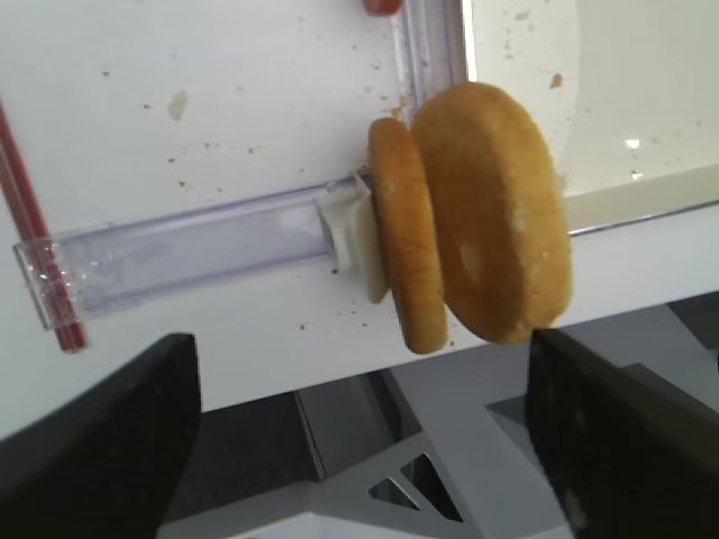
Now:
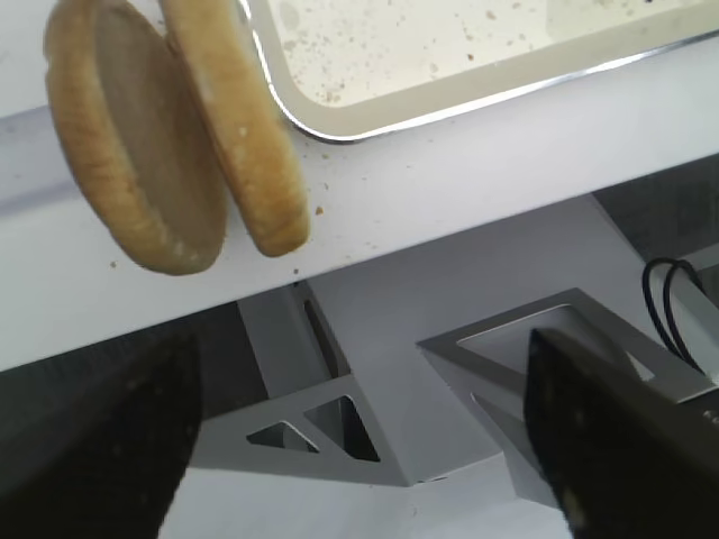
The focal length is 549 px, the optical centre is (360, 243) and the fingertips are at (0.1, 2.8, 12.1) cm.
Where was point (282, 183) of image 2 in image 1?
[560, 295]
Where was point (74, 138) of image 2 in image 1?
[409, 250]
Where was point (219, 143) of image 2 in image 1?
[518, 260]
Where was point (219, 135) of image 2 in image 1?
[520, 254]
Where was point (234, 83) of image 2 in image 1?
[546, 218]
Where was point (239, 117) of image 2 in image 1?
[544, 244]
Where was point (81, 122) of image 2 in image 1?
[416, 238]
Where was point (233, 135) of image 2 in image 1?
[535, 256]
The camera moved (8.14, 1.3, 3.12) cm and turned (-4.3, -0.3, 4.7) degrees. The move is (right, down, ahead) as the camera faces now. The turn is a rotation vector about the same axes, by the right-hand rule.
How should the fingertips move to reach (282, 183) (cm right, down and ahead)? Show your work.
Match in image 1: (560, 295)
Lens distortion: small
Without the rotation = (560, 295) rotated by (4.3, 0.3, -4.7) degrees = (565, 237)
Parallax in x = 565 - 282 = 283 px
Pixels from centre = 565 - 360 = 205 px
Depth = (focal length · move right - pixels from centre · move ahead) / parallax = (549 · 8.14 - 205 · 3.12) / 283 = (4468.86 - 639.6) / 283 = 3829.26 / 283 = 13.5 cm
Right of the camera = (x - centre x) · depth / focal length = (282 - 360) · 13.5 / 549 = -1.9 cm
Down from the camera = (y - centre y) · depth / focal length = (183 - 243) · 13.5 / 549 = -1.5 cm
From the fingertips = (right, down, depth) - fingertips = (-1.9, -1.5, 13.5) - (0.1, 2.8, 12.1) = (-2.0, -4.3, 1.4) cm
Between the fingers? no
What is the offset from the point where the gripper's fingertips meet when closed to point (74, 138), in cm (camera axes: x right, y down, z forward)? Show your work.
Match in image 1: (409, 250)
Lens distortion: small
Without the rotation = (409, 250) rotated by (4.3, 0.3, -4.7) degrees = (411, 205)
Parallax in x = 411 - 74 = 337 px
Pixels from centre = 411 - 360 = 51 px
Depth = (focal length · move right - pixels from centre · move ahead) / parallax = (549 · 8.14 - 51 · 3.12) / 337 = (4468.86 - 159.12) / 337 = 4309.74 / 337 = 12.8 cm
Right of the camera = (x - centre x) · depth / focal length = (74 - 360) · 12.8 / 549 = -6.7 cm
Down from the camera = (y - centre y) · depth / focal length = (138 - 243) · 12.8 / 549 = -2.4 cm
From the fingertips = (right, down, depth) - fingertips = (-6.7, -2.4, 12.8) - (0.1, 2.8, 12.1) = (-6.8, -5.2, 0.7) cm
Between the fingers? no
